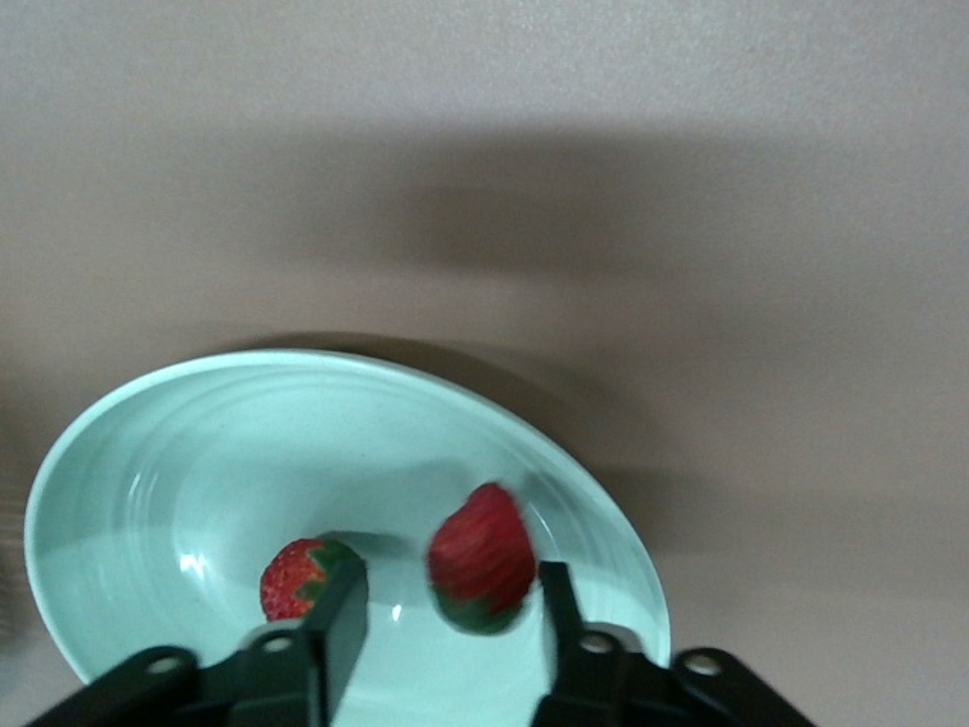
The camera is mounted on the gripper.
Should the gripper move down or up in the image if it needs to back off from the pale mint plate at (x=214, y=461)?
down
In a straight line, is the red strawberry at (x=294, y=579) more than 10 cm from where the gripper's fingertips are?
no
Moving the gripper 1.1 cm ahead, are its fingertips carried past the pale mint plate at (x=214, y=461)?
no
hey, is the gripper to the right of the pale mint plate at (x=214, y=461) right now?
yes
